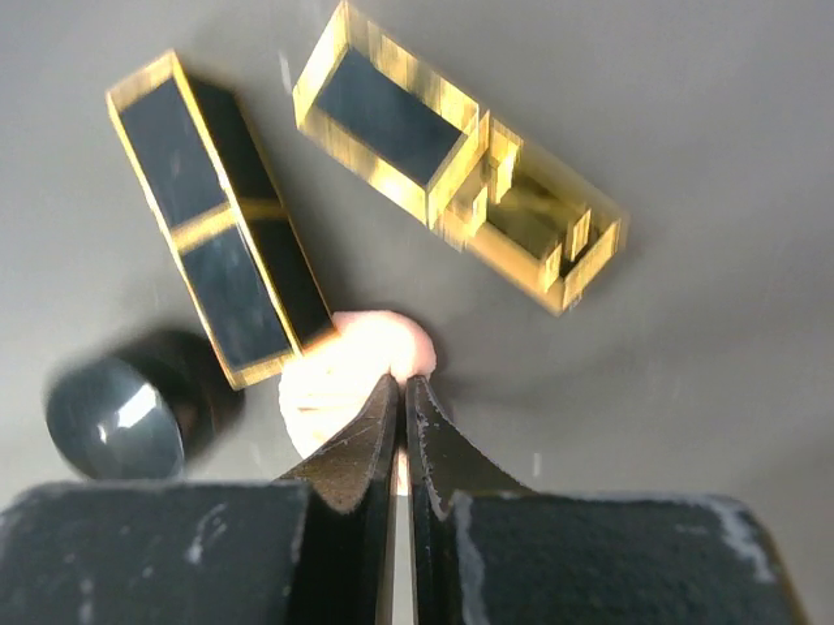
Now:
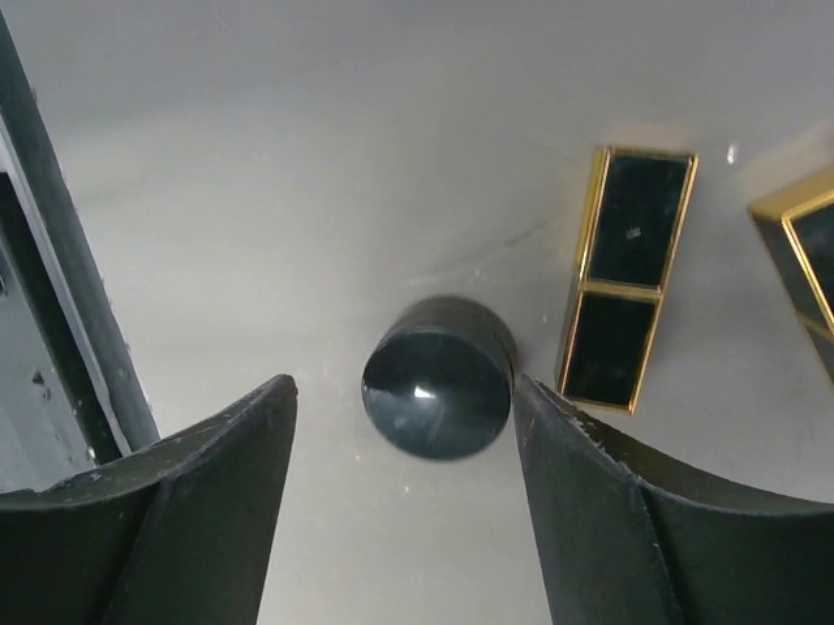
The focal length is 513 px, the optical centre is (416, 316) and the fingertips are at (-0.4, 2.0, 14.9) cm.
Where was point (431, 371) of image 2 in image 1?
[92, 408]
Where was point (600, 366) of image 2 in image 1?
[238, 320]
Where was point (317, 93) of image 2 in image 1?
out of view
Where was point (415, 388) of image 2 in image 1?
[99, 431]
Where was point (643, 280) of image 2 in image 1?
[211, 204]
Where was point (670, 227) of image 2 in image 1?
[200, 139]
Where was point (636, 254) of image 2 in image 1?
[190, 182]
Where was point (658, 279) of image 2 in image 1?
[223, 194]
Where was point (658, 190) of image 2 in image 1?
[169, 114]
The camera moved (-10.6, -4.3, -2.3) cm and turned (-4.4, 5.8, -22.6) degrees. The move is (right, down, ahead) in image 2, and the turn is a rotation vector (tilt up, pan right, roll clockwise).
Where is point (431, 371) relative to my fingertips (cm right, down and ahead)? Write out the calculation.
In image 1: (92, 408)
Lens distortion: small
With the camera's turn undone = (92, 408) rotated by (4.4, -5.8, 22.6) degrees = (12, 223)
Shift in x = 12 − 431 = -419 px
Pixels from centre = 12 − 416 = -404 px
Depth = (focal length × move right − pixels from centre × move ahead) / shift = (513 × (-10.6) − (-404) × (-2.3)) / (-419) = (-5437.8 − 929.2) / (-419) = -6367 / (-419) = 15.2 cm
Right of the camera = (x − centre x) × depth / focal length = (431 − 416) × 15.2 / 513 = 0.4 cm
Down from the camera = (y − centre y) × depth / focal length = (371 − 316) × 15.2 / 513 = 1.6 cm
From the fingertips = (right, down, depth) − fingertips = (0.4, 1.6, 15.2) − (-0.4, 2.0, 14.9) = (0.8, -0.4, 0.3) cm
Between the fingers? yes
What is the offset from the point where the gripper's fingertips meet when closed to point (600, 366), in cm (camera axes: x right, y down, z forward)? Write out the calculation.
In image 1: (238, 320)
Lens distortion: small
With the camera's turn undone = (238, 320) rotated by (4.4, -5.8, 22.6) degrees = (198, 198)
Shift in x = 198 − 600 = -402 px
Pixels from centre = 198 − 416 = -218 px
Depth = (focal length × move right − pixels from centre × move ahead) / shift = (513 × (-10.6) − (-218) × (-2.3)) / (-402) = (-5437.8 − 501.4) / (-402) = -5939.2 / (-402) = 14.8 cm
Right of the camera = (x − centre x) × depth / focal length = (600 − 416) × 14.8 / 513 = 5.3 cm
Down from the camera = (y − centre y) × depth / focal length = (366 − 316) × 14.8 / 513 = 1.4 cm
From the fingertips = (right, down, depth) − fingertips = (5.3, 1.4, 14.8) − (-0.4, 2.0, 14.9) = (5.7, -0.6, -0.1) cm
Between the fingers? no
